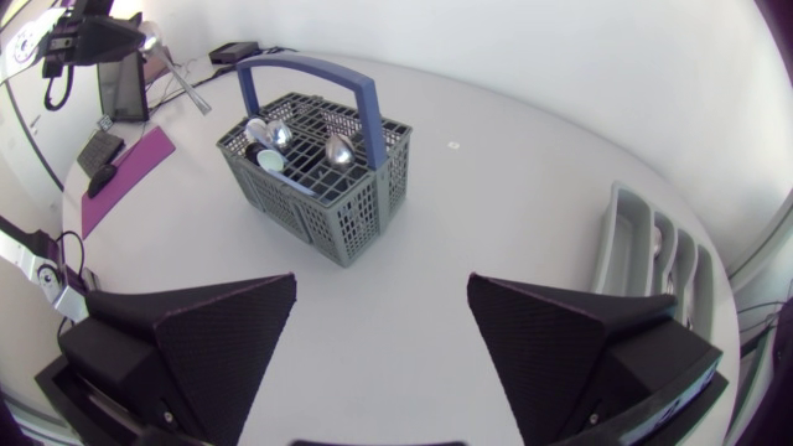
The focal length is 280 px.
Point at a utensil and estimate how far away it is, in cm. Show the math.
Position in the image: (340, 155)
Opposite edges: (340, 135), (340, 170)
Size in pixels = 170 - 135 = 35 px
Real size: about 3.4 cm
Depth = focal length * real size / size in pixels = 280 * 3.4 / 35 = 27.2 cm
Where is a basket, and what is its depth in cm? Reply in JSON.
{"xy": [335, 206], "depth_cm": 24.9}
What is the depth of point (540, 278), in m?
0.312
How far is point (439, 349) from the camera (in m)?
0.268
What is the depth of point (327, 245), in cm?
31.0
